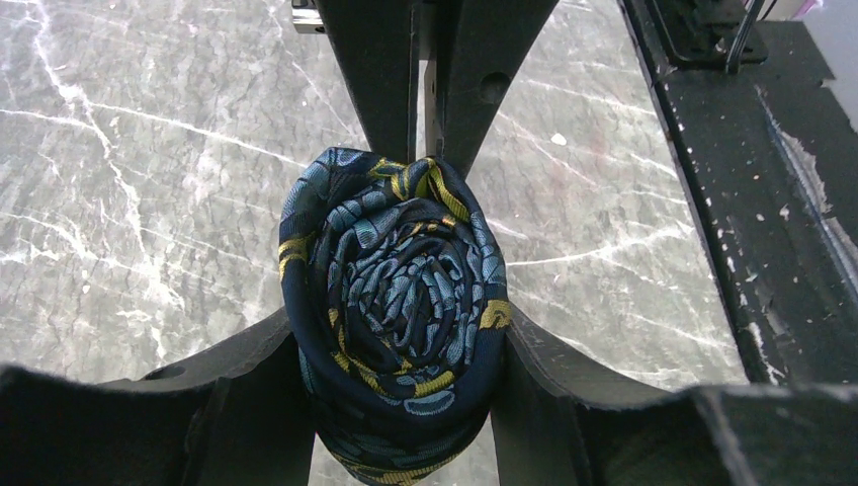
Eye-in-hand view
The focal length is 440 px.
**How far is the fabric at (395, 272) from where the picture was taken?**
120 mm

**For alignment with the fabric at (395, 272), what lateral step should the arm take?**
left 3 mm

